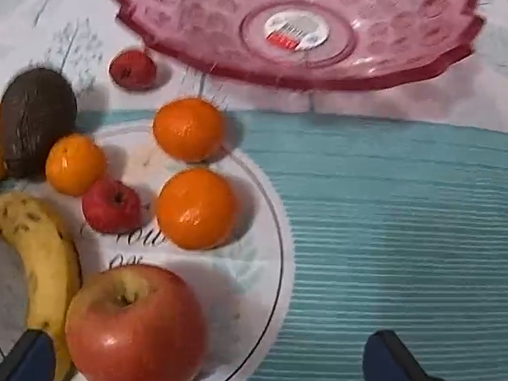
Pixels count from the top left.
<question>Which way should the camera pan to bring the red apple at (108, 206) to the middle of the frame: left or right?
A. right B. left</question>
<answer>B.</answer>
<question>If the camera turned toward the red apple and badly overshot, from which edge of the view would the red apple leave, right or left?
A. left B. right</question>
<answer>B.</answer>
